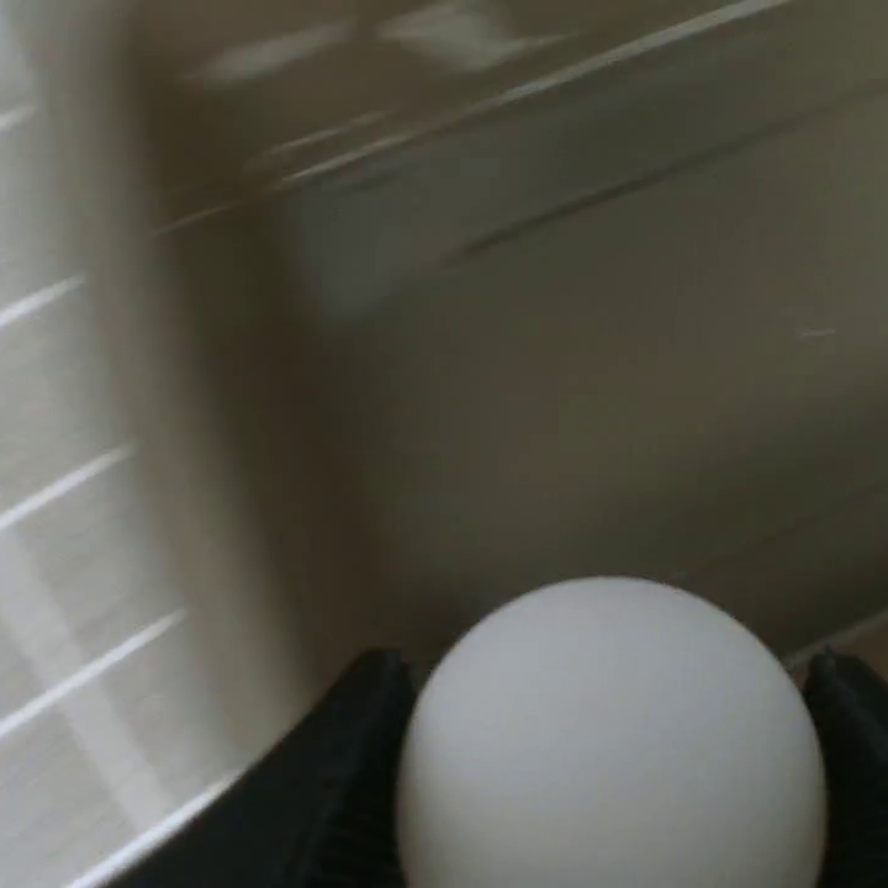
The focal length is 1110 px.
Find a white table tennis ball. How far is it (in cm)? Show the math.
Pixel: (613, 768)
Edge pixels: (407, 733), (814, 733)
Size in pixels = 814 - 407 = 407 px
Actual size ≈ 3.6 cm
Depth = focal length × actual size / size in pixels = 1110 × 3.6 / 407 = 9.8 cm
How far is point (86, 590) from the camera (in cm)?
25.9
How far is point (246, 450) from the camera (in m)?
0.266
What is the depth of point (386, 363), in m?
0.273
